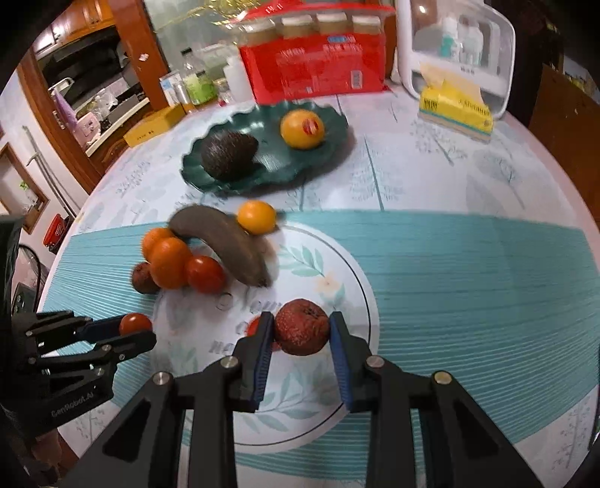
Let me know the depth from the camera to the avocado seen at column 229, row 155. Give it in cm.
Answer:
22.6 centimetres
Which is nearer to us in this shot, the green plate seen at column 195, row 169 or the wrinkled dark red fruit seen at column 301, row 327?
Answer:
The wrinkled dark red fruit
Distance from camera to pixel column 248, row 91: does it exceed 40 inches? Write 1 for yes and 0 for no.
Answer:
0
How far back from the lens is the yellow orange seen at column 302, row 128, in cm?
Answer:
24.2 centimetres
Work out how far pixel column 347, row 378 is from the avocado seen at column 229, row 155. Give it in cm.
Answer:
23.9 centimetres
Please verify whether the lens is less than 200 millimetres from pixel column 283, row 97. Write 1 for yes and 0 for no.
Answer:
0
